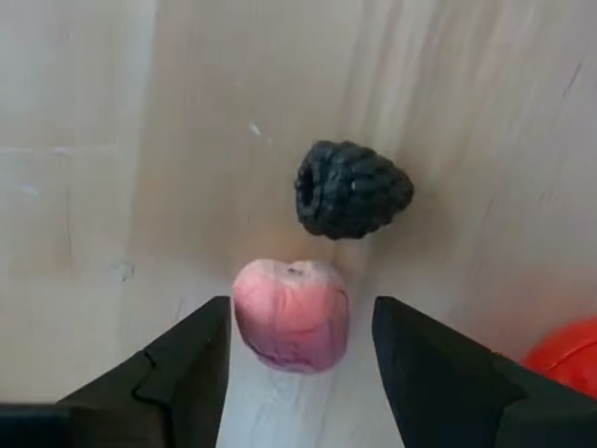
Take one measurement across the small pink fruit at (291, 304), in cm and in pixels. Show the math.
Real size ≈ 2.7 cm
Edges: (291, 263), (291, 371)
Size in pixels = 371 − 263 = 108 px
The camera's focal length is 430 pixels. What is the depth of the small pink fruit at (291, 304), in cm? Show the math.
Depth = focal length × real size ÷ size in pixels = 430 × 2.7 ÷ 108 = 10.8 cm
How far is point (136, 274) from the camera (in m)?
0.125
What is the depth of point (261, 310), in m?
0.106
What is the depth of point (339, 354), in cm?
11.1
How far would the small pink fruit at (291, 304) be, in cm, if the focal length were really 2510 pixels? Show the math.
Depth = focal length × real size ÷ size in pixels = 2510 × 2.7 ÷ 108 = 62.8 cm
